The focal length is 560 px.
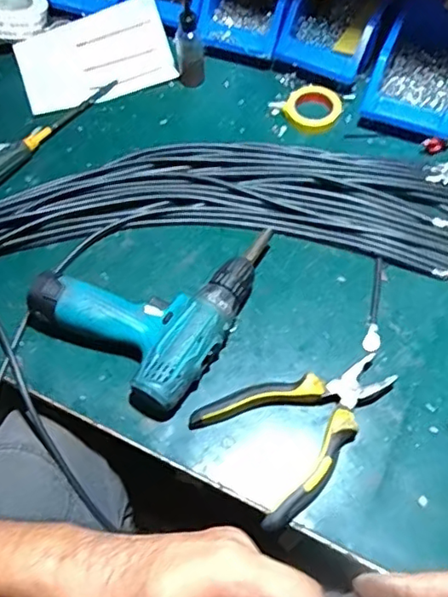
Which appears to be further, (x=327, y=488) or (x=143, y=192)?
(x=143, y=192)

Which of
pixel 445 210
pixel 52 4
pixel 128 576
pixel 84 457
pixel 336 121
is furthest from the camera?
pixel 52 4

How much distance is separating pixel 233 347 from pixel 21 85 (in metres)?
0.491

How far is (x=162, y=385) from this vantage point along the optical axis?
53.1 cm

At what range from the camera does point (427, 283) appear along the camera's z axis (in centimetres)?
63.7

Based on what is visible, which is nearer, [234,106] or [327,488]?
[327,488]

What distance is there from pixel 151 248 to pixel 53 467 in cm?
27.1

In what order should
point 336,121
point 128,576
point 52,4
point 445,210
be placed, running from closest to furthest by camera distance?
1. point 128,576
2. point 445,210
3. point 336,121
4. point 52,4

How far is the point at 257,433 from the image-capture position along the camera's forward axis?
1.811 ft

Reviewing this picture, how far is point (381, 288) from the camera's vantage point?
2.090ft

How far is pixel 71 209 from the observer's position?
2.240ft

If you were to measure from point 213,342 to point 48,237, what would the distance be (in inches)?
10.04

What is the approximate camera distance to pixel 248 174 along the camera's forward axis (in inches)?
28.00

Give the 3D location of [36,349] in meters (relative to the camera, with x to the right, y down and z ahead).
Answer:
(-0.204, 0.056, 0.598)

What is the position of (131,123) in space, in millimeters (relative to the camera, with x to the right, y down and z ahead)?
(-128, -238, 781)

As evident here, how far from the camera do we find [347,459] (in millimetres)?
536

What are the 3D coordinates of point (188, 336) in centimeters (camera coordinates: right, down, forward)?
(-3.5, 3.8, 54.8)

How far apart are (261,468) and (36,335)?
0.918 feet

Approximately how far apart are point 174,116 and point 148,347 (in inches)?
14.70

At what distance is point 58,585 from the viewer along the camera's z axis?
270 millimetres

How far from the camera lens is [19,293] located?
62.8 cm

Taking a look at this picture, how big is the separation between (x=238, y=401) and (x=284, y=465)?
2.95 inches
